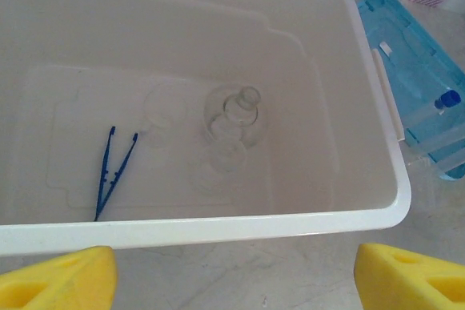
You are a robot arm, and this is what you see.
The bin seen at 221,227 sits 0.081 m from the gripper's fingertips.
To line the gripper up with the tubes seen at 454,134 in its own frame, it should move 0.247 m right and 0.072 m down.
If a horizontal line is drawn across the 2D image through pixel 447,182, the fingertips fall below it.
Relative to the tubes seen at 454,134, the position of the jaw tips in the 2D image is lower.
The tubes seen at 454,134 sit 0.355 m from the gripper's fingertips.
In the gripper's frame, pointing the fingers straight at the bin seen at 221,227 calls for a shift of 0.007 m left and 0.046 m down.
